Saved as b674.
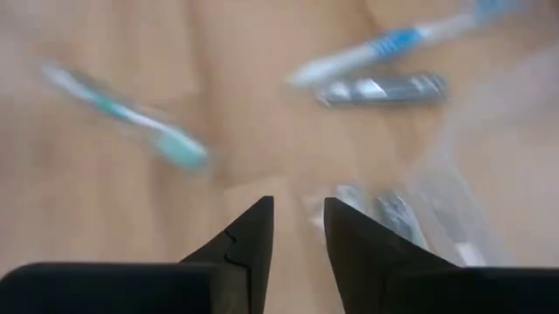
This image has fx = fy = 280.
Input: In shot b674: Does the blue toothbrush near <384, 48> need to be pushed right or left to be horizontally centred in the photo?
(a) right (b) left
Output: b
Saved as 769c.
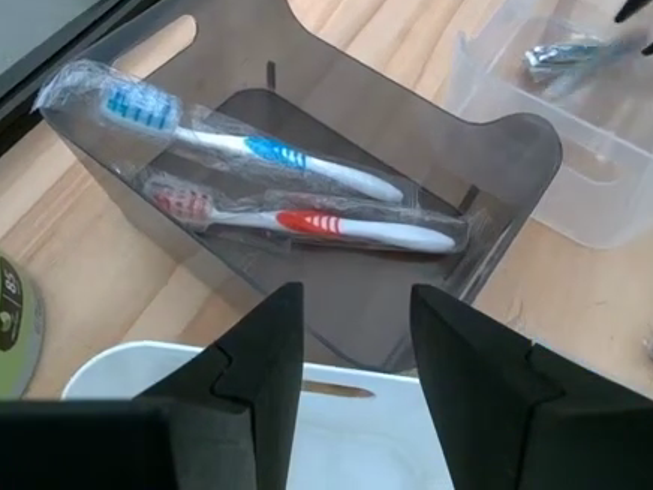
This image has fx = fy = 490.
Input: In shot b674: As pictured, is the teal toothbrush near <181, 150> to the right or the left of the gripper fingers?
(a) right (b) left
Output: b
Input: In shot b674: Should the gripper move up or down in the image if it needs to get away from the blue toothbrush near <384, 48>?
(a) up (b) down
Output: b
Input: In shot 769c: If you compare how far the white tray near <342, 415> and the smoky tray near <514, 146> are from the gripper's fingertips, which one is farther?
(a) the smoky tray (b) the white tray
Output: a
